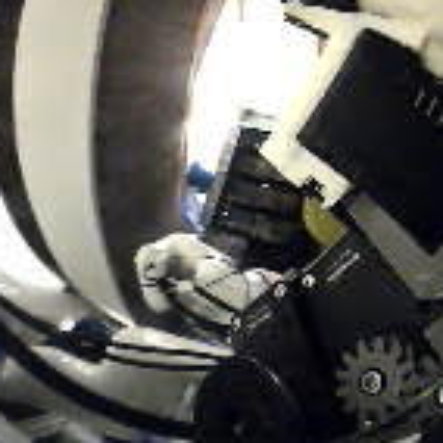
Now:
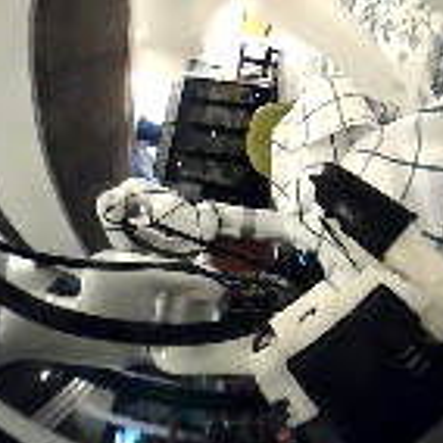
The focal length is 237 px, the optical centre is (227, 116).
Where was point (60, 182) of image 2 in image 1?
[105, 221]
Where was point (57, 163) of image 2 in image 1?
[104, 203]
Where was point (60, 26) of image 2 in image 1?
[121, 71]
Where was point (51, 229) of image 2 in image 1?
[88, 265]
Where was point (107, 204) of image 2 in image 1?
[148, 261]
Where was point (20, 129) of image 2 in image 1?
[72, 164]
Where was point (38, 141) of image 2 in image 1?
[89, 179]
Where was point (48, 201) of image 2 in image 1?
[89, 237]
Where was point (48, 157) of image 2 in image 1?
[96, 195]
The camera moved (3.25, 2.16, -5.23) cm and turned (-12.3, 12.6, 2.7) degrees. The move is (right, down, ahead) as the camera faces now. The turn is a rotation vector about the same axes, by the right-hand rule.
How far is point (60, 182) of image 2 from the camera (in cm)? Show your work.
Match in image 1: (105, 221)
Lens distortion: too large to triangulate
Depth ≈ 189.2 cm
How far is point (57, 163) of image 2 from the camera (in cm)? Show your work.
Match in image 1: (104, 203)
Lens distortion: too large to triangulate
Depth ≈ 183.4 cm
